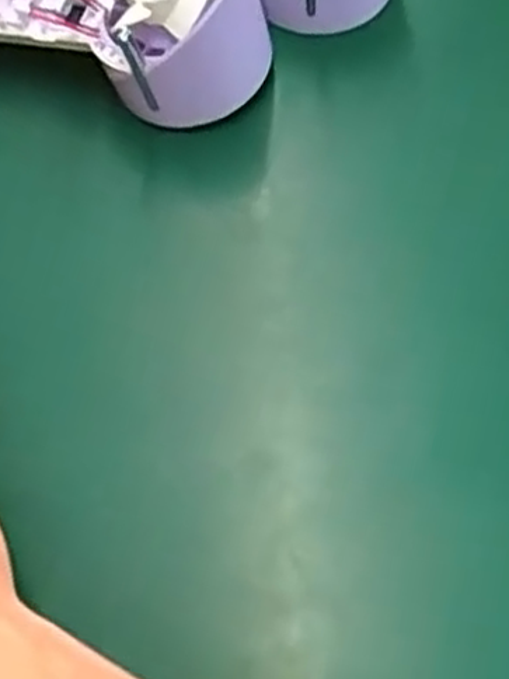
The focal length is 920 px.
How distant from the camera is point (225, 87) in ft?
1.098

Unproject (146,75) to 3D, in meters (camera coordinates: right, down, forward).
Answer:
(-0.037, -0.093, 0.323)

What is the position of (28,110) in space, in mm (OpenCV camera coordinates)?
(-87, -89, 362)

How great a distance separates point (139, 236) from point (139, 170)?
2.8 centimetres

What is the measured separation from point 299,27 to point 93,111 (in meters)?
0.089

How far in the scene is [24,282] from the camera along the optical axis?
39.2 cm

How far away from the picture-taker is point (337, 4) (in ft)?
1.173

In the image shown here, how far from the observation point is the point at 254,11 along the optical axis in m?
0.335

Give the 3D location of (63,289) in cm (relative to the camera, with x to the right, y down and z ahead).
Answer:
(-7.9, -2.1, 39.1)

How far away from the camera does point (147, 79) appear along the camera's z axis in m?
0.326

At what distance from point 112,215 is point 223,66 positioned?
0.074 meters

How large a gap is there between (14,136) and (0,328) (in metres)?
0.088

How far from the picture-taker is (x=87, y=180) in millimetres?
359

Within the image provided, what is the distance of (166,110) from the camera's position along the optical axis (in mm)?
339

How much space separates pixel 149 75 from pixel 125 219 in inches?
2.43

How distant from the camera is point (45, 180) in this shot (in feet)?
1.193

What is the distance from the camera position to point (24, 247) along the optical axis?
381 mm
